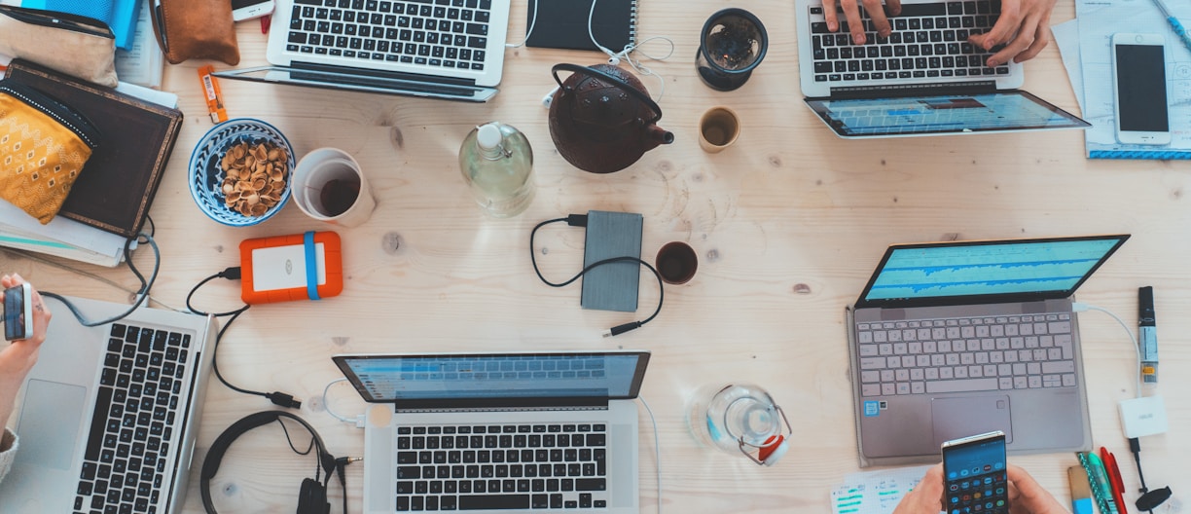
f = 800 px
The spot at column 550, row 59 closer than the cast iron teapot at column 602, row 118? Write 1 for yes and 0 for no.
0
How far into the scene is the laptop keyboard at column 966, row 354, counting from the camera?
It's about 103.8 centimetres away.
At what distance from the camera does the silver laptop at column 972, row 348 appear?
Looks like 103.7 centimetres.
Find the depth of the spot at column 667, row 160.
Roughly 107.7 centimetres from the viewpoint.
